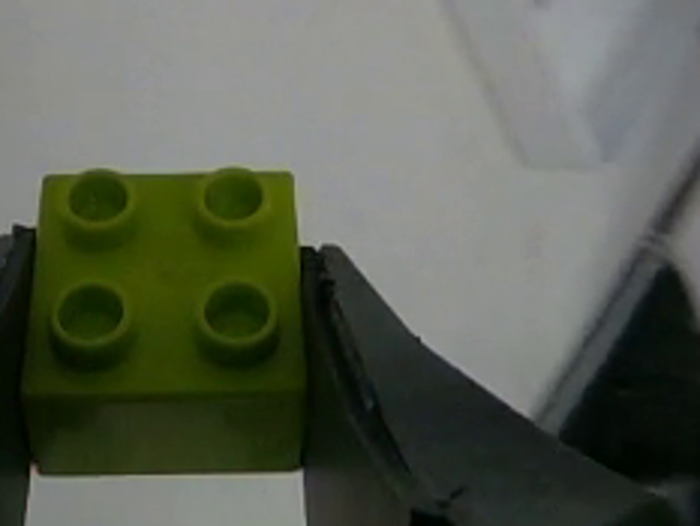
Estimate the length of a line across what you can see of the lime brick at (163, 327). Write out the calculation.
Actual size ≈ 3.5 cm
Edges: (163, 175), (163, 473)
Size in the image = 473 − 175 = 298 px
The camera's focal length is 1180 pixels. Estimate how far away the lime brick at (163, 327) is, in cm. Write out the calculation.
Distance = focal length × actual size / size in the image = 1180 × 3.5 / 298 = 13.9 cm
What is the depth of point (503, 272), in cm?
59.3
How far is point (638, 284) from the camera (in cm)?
66.8
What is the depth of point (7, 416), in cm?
11.9
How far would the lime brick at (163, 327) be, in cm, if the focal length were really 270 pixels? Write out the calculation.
Distance = focal length × actual size / size in the image = 270 × 3.5 / 298 = 3.2 cm
